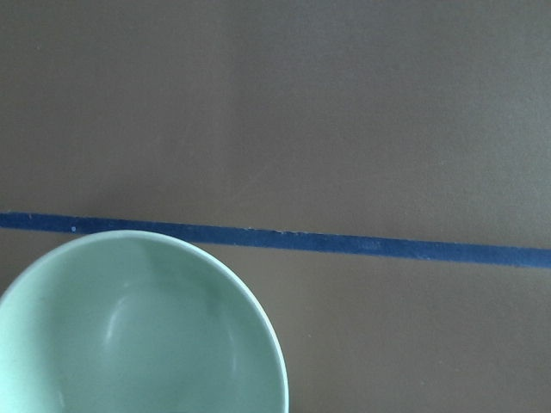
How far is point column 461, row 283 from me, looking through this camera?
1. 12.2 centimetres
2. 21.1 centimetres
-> 2. 21.1 centimetres
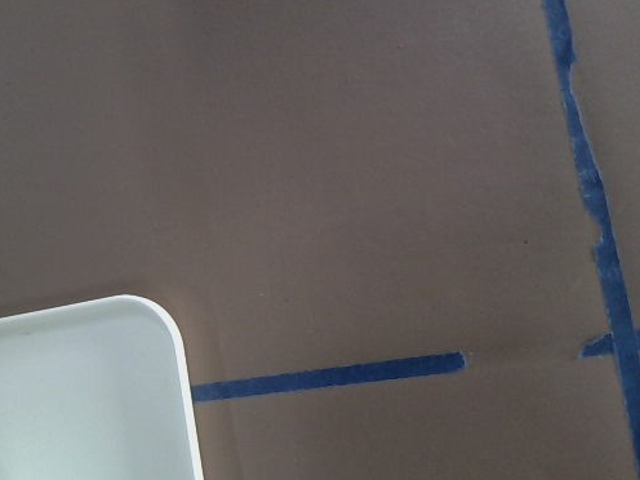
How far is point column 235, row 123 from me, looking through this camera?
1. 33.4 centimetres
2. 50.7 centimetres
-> 1. 33.4 centimetres
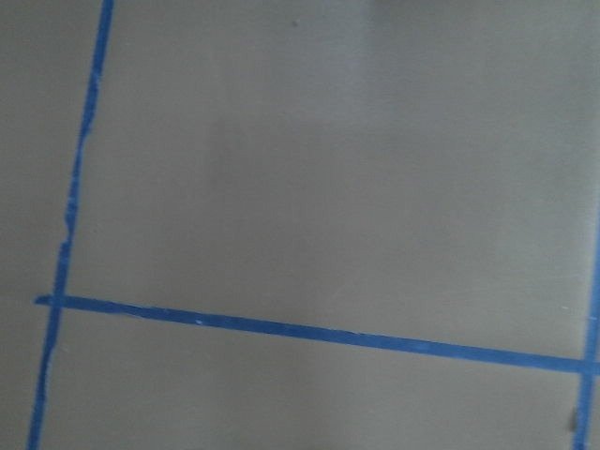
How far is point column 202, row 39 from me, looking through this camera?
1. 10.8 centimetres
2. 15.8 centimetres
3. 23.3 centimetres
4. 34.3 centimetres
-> 4. 34.3 centimetres
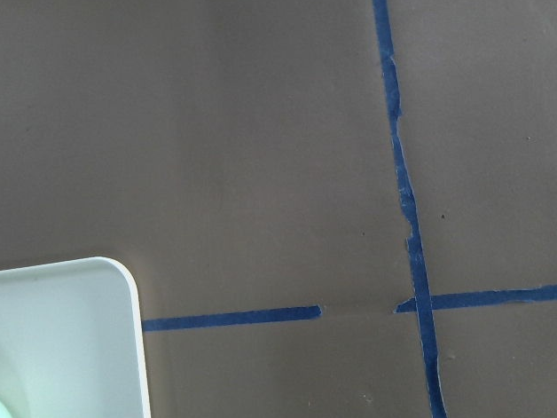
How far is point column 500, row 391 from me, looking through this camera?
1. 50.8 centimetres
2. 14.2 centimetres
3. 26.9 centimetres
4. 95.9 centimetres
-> 3. 26.9 centimetres
